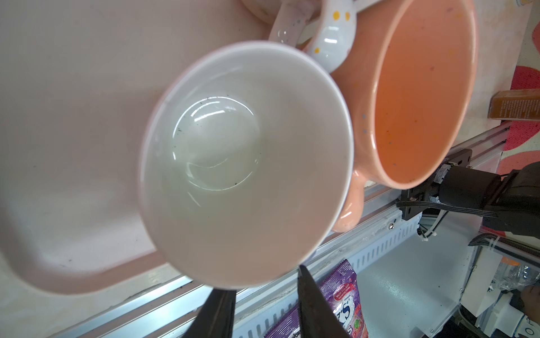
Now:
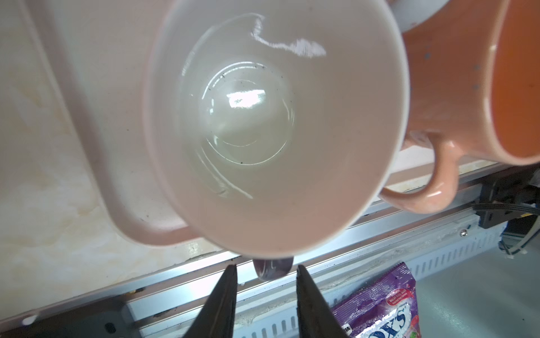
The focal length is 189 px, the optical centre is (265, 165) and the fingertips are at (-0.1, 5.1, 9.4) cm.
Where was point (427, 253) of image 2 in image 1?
[364, 248]
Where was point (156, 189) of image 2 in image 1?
[80, 229]
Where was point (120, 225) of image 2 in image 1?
[29, 278]
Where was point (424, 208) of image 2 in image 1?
[342, 227]
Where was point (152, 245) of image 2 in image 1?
[76, 293]
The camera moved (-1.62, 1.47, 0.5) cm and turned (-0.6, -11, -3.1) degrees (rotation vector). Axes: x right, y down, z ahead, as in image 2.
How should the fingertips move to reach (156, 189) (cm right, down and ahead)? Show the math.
Same point in image 1: (80, 229)
Lens distortion: small, but non-square pixels can throw off triangulation
Depth ≈ 13.4 cm
Right of the camera = (x - centre x) * depth / focal length = (156 - 265) * 13.4 / 189 = -7.7 cm
Down from the camera = (y - centre y) * depth / focal length = (189 - 165) * 13.4 / 189 = 1.7 cm
From the fingertips = (right, down, depth) - fingertips = (-7.7, 1.7, 13.4) - (-0.1, 5.1, 9.4) = (-7.6, -3.4, 4.0) cm
Would the fingertips close on that exact spot? no
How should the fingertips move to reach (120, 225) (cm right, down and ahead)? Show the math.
Same point in image 1: (29, 278)
Lens distortion: small, but non-square pixels can throw off triangulation
Depth ≈ 12.9 cm
Right of the camera ≈ -9.9 cm
Down from the camera ≈ 3.9 cm
From the fingertips = (right, down, depth) - fingertips = (-9.9, 3.9, 12.9) - (-0.1, 5.1, 9.4) = (-9.8, -1.2, 3.5) cm
Would the fingertips close on that exact spot? no
